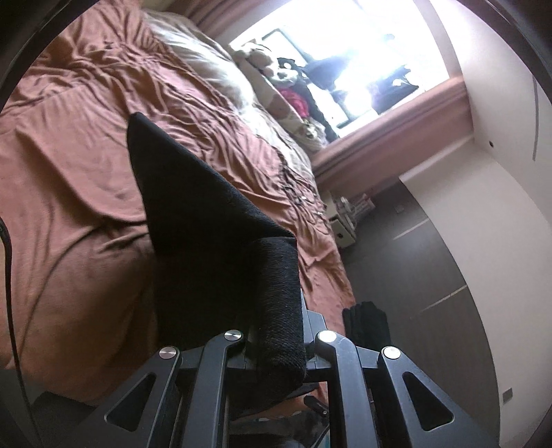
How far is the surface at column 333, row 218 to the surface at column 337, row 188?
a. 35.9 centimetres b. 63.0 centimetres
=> a
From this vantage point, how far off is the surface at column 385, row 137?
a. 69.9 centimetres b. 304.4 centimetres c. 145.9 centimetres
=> c
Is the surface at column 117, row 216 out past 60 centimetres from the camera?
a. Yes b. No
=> b
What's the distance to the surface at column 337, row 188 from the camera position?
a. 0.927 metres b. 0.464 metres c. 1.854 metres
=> c
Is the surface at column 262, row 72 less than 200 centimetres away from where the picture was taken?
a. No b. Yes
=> b
